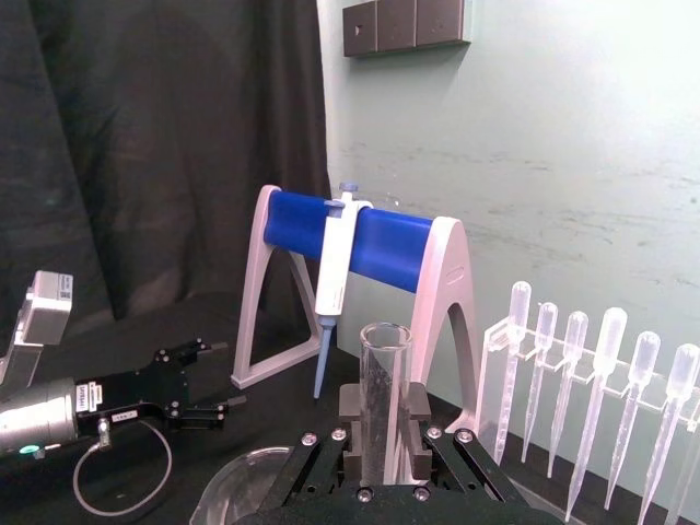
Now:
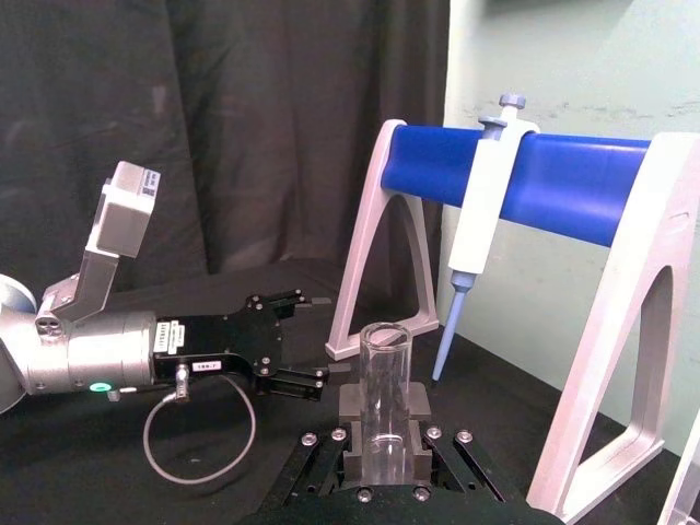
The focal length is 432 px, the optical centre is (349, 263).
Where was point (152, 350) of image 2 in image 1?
[75, 411]
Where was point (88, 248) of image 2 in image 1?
[16, 343]
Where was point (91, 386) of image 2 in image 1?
[21, 450]
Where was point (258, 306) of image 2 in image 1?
[165, 358]
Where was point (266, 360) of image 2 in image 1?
[175, 403]
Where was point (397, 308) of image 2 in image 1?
[294, 334]
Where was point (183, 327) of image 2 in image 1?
[100, 387]
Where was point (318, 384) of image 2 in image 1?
[220, 417]
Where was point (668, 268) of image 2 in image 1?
[457, 304]
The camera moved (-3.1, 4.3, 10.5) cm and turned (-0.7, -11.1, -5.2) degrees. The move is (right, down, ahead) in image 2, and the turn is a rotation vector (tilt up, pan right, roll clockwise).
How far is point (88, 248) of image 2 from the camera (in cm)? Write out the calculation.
Match in image 1: (16, 343)
Lens distortion: small
Without the rotation = (16, 343) rotated by (0.7, 11.1, 5.2) degrees = (129, 305)
Disparity in y = 305 - 248 = 57 px
Pixels from centre = 305 - 263 = 42 px
Depth = (focal length * move down - pixels from centre * move ahead) / disparity = (432 * 4.3 - 42 * 10.5) / 57 = (1857.6 - 441) / 57 = 1416.6 / 57 = 24.9 cm
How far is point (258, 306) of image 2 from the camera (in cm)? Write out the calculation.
Match in image 1: (165, 358)
Lens distortion: small
Without the rotation = (165, 358) rotated by (0.7, 11.1, 5.2) degrees = (251, 335)
Disparity in y = 335 - 306 = 29 px
Pixels from centre = 335 - 263 = 72 px
Depth = (focal length * move down - pixels from centre * move ahead) / disparity = (432 * 4.3 - 72 * 10.5) / 29 = (1857.6 - 756) / 29 = 1101.6 / 29 = 38.0 cm
